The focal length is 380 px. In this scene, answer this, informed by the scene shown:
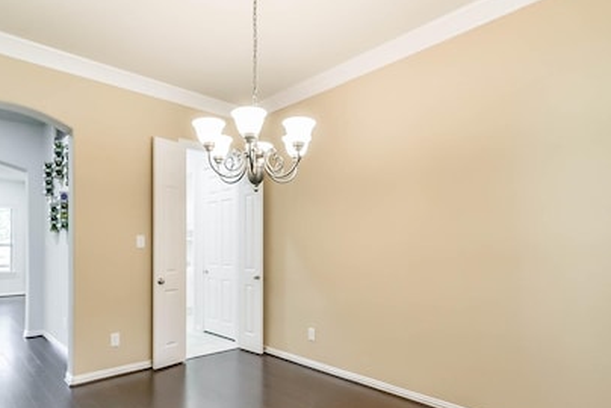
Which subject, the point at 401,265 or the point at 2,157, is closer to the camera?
the point at 401,265

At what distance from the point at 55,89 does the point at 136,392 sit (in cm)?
282

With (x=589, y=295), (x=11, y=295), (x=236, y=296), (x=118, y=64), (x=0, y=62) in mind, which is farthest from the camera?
(x=11, y=295)

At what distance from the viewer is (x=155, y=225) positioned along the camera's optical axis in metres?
3.80

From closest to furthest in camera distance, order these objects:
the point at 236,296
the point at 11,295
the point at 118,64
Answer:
the point at 118,64 < the point at 236,296 < the point at 11,295

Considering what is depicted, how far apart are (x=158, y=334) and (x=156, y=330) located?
2.1 inches

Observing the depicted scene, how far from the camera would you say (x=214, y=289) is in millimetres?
5187

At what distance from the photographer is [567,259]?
102 inches

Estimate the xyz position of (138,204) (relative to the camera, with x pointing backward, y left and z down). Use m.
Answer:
(-3.76, 1.76, 0.02)

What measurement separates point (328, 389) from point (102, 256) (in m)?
2.51

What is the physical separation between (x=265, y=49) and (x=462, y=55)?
1586mm

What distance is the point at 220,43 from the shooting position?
130 inches

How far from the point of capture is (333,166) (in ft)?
12.9

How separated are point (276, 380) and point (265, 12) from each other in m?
3.20

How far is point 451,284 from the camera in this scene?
119 inches

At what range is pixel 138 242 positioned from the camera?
3.72 metres

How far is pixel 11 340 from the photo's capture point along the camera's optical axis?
4.44 m

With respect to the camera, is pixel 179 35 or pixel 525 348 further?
pixel 179 35

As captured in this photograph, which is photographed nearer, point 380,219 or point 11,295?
point 380,219

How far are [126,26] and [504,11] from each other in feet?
9.18

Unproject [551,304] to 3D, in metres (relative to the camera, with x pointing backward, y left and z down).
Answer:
(-2.61, -1.58, 0.68)

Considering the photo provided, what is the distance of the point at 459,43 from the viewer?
3.18 m

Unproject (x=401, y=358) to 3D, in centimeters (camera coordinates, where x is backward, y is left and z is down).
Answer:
(-325, -81, 136)
